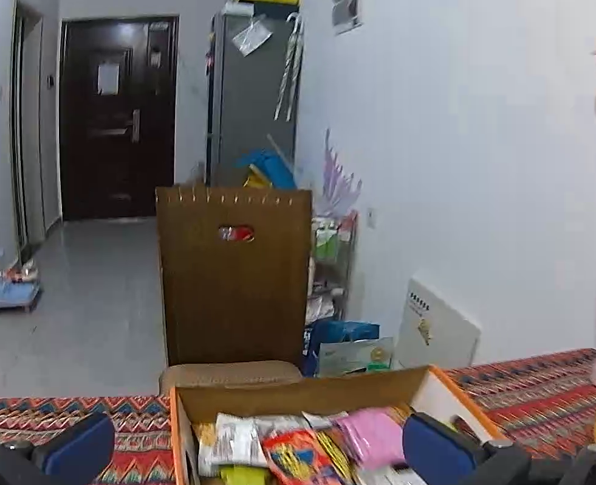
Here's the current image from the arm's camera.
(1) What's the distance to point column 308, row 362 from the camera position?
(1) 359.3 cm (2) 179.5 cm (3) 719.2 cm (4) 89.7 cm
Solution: 2
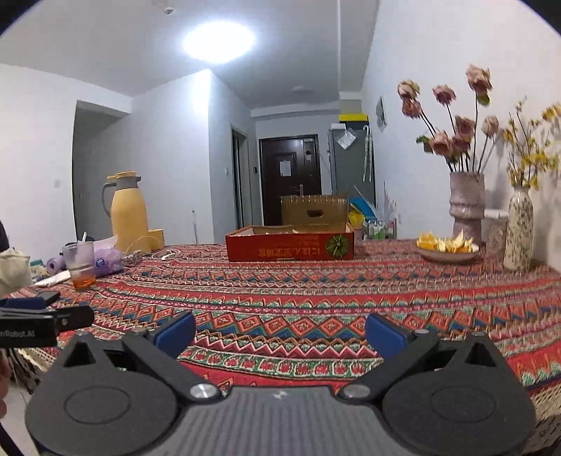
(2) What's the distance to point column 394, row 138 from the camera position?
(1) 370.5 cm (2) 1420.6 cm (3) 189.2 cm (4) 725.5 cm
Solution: 3
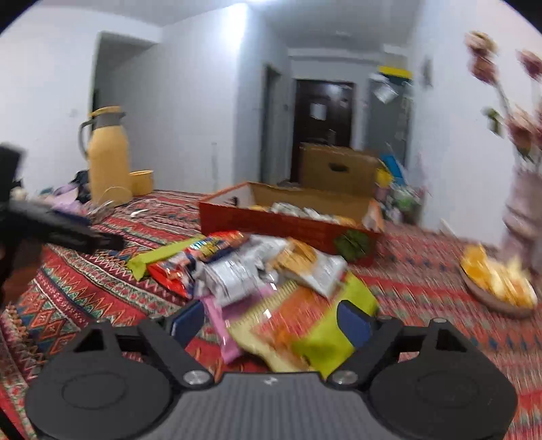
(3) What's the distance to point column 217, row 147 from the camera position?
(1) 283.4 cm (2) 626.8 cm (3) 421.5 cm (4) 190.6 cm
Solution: 1
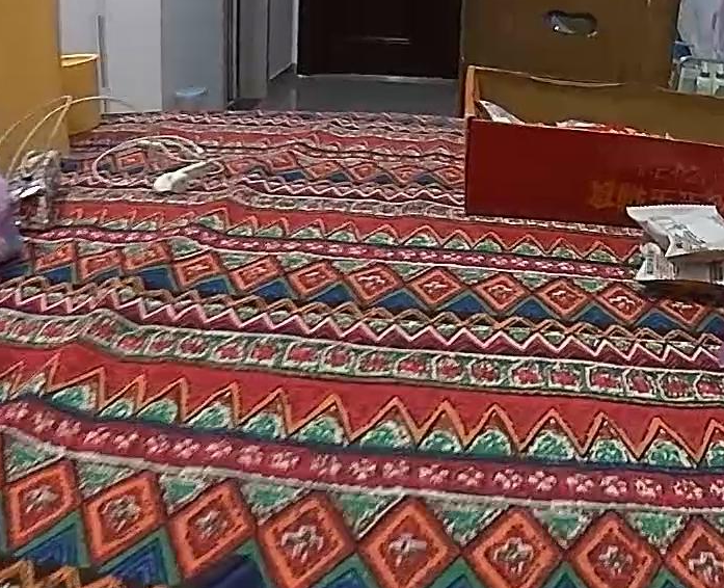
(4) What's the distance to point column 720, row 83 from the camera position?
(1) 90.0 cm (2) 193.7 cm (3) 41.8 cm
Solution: 2
